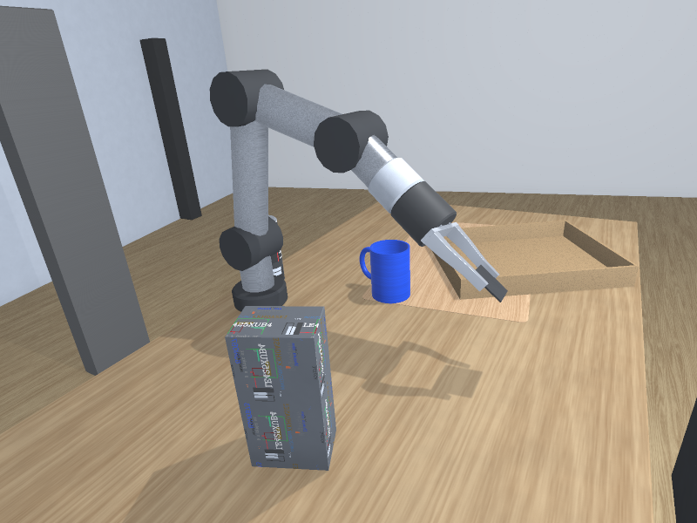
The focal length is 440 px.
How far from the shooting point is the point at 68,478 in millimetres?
477

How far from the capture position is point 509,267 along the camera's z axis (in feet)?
2.878

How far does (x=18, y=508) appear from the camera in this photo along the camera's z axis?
1.463 feet

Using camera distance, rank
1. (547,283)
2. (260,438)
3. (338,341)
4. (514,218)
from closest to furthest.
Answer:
(260,438), (338,341), (547,283), (514,218)

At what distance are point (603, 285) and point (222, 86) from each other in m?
0.709

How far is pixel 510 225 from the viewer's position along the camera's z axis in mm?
993

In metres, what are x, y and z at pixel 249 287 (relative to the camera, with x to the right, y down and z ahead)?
(-0.174, 0.045, 0.774)

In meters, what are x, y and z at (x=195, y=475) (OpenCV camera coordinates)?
(-0.163, 0.229, 0.470)

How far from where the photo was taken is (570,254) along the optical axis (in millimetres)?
912

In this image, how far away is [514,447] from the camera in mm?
477

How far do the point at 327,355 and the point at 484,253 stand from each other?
592 mm

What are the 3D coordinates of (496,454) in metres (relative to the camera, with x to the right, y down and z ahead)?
(0.158, 0.206, 0.470)

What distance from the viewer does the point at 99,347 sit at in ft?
6.088

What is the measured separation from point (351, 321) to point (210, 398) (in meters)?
0.256

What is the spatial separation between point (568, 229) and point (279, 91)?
712 mm

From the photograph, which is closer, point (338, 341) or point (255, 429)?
point (255, 429)

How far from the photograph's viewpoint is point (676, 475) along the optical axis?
122.9 cm

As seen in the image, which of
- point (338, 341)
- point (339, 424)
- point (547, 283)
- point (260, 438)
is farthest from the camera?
point (547, 283)

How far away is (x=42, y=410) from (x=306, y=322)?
42.0cm

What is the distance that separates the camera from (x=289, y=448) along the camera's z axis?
1.499 ft

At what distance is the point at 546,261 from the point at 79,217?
5.460 ft

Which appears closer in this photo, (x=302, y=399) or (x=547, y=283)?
(x=302, y=399)
